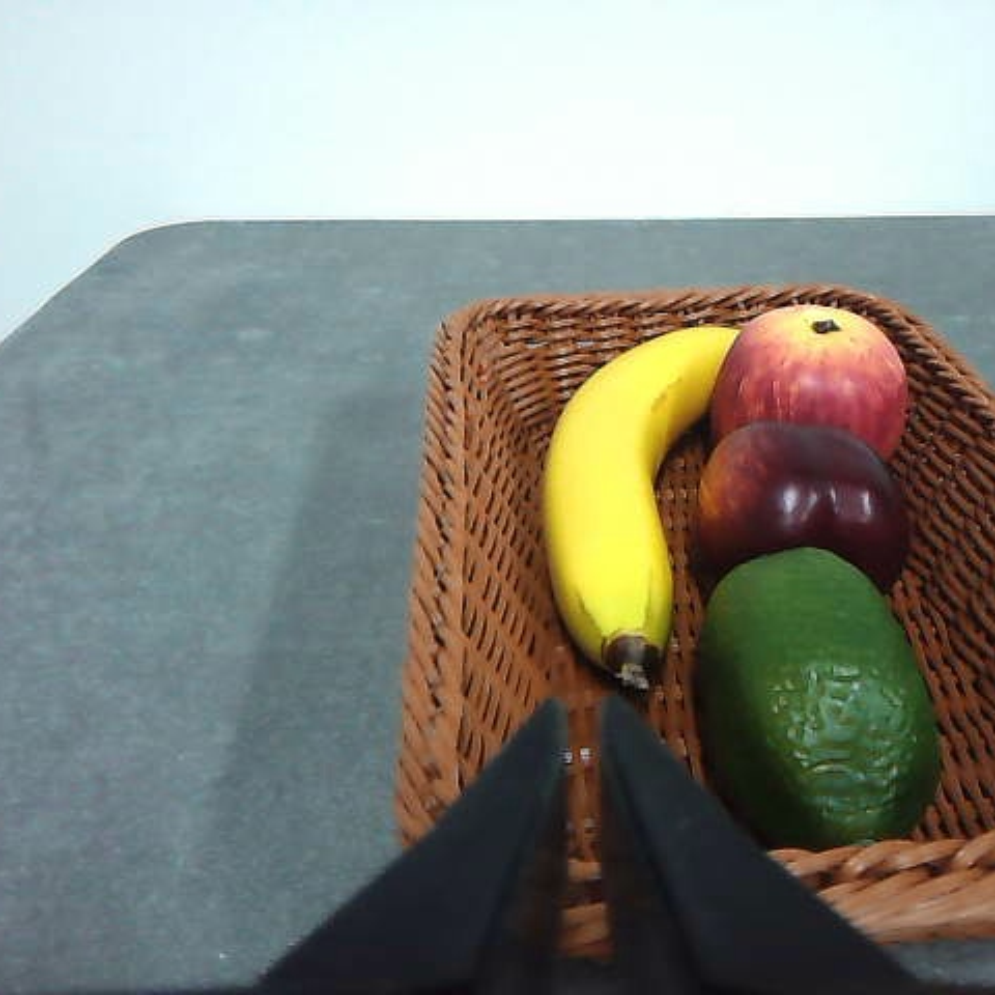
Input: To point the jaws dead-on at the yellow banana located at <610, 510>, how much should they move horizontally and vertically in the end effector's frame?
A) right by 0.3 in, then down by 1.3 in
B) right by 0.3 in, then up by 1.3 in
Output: A
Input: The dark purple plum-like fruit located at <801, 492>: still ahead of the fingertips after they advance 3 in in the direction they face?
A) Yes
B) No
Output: A
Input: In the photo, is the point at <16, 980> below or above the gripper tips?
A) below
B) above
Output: A
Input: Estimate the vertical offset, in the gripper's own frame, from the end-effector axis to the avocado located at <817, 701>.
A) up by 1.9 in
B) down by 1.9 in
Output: B
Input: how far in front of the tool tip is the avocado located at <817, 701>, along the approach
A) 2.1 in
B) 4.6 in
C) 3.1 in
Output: C
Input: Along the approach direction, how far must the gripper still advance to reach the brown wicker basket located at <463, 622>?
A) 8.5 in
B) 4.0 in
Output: B
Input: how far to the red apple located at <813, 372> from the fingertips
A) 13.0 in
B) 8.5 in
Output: B
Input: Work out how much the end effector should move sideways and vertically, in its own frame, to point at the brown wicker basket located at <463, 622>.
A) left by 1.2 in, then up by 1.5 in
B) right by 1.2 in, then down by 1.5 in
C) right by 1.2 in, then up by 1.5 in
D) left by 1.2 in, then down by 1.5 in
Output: D
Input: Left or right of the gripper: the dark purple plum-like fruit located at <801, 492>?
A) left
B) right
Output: B
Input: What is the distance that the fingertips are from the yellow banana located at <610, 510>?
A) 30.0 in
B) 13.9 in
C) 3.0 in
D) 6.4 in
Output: D
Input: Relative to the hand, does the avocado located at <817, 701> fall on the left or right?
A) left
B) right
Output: B
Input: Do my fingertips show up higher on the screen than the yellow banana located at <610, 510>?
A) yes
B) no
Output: B
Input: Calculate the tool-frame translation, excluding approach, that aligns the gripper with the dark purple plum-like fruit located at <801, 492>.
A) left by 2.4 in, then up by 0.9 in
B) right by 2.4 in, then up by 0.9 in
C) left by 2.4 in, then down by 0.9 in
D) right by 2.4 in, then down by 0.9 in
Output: D
